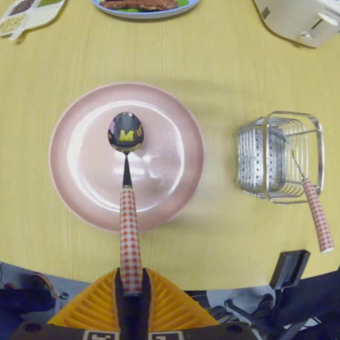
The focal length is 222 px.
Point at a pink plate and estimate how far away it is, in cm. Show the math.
Location: (79, 193)
Opposite edges: (49, 157), (204, 157)
Span in pixels = 204 - 49 = 155 px
Physical span ≈ 20.2 cm
Distance = focal length × physical span / span in pixels = 222 × 20.2 / 155 = 28.9 cm
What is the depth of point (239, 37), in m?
0.26
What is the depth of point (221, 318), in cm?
104.5
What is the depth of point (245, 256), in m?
0.29
